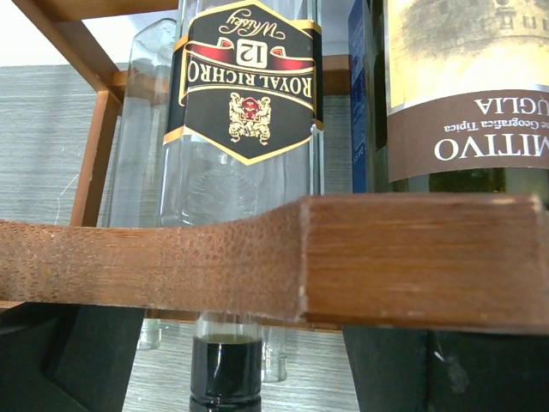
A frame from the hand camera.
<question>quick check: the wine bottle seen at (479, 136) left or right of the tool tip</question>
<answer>Right</answer>
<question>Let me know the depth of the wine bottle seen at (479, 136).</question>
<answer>Approximately 12.5 centimeters</answer>
